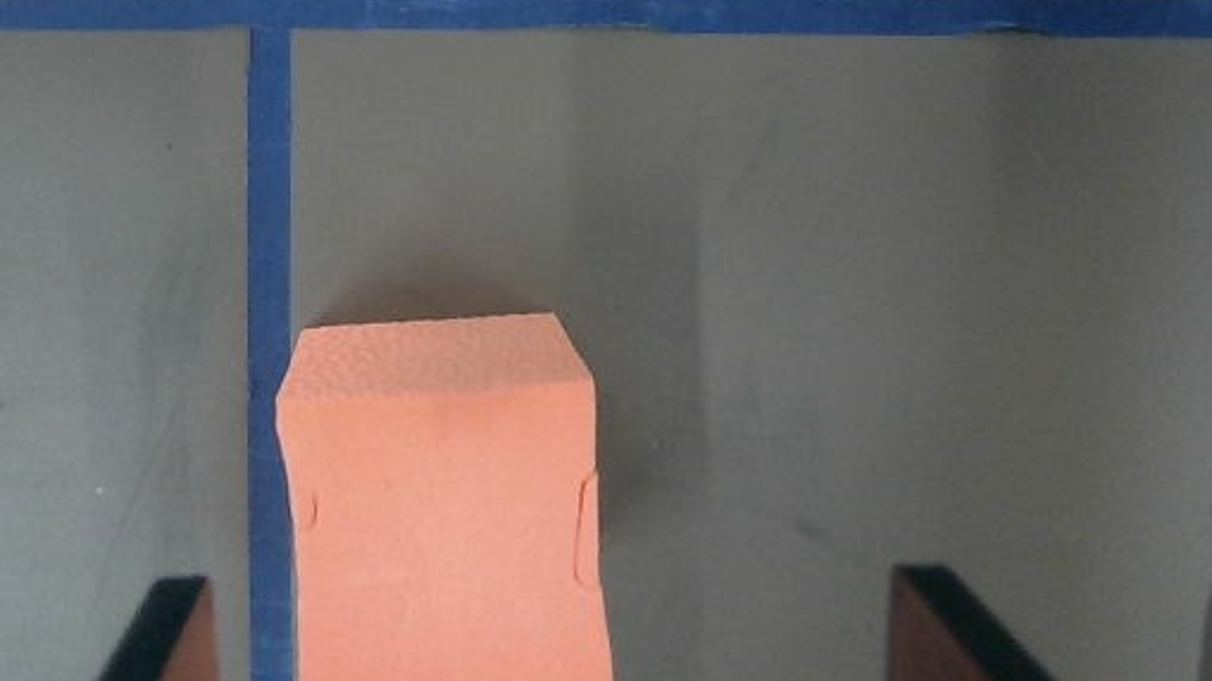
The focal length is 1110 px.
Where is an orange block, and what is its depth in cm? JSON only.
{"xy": [439, 439], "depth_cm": 20.3}
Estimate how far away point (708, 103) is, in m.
0.255
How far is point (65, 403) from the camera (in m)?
0.256
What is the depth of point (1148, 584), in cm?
27.1
